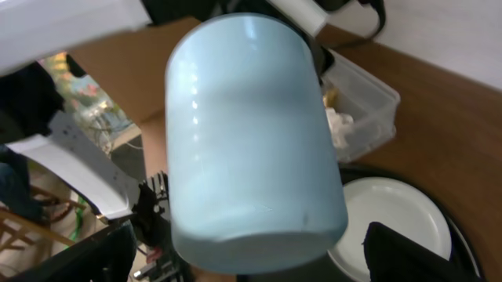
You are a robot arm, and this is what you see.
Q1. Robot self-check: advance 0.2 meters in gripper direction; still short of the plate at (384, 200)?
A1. yep

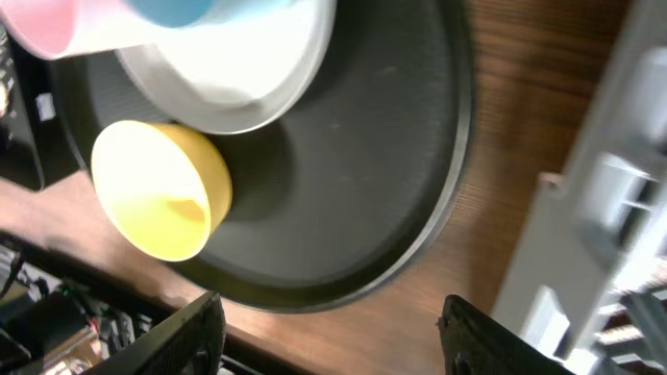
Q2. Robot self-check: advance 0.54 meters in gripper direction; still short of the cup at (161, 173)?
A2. nope

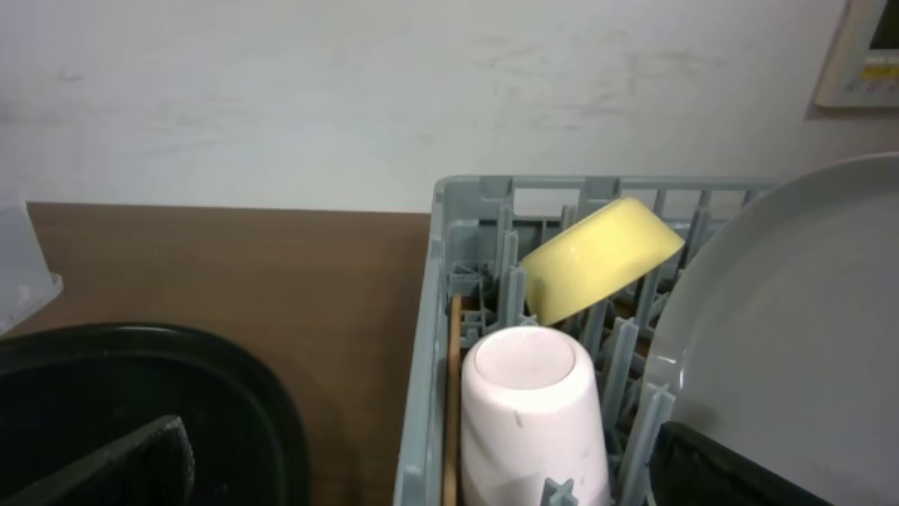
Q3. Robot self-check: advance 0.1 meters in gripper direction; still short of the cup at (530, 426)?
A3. nope

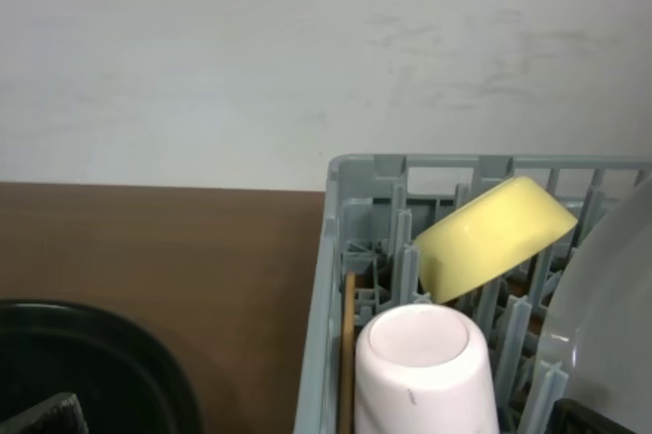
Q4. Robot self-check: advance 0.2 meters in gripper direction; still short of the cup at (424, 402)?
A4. nope

